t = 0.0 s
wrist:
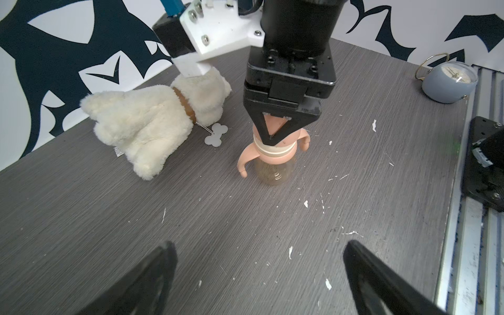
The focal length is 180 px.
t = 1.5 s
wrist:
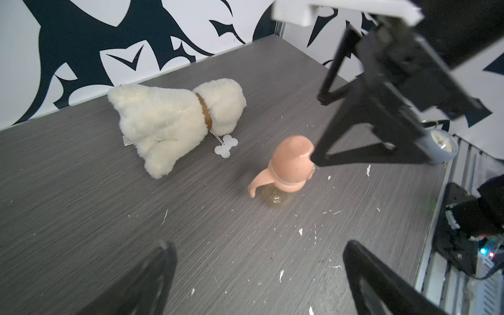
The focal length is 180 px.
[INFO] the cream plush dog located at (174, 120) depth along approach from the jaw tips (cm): 22
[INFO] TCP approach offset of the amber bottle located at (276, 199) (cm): 20
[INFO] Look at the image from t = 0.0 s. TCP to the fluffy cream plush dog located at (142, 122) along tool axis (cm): 21
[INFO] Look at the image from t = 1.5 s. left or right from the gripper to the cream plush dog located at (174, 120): left
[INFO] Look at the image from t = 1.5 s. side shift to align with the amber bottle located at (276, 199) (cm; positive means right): 4
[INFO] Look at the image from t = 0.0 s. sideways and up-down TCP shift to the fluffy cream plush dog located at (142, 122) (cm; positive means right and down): (-18, 0)
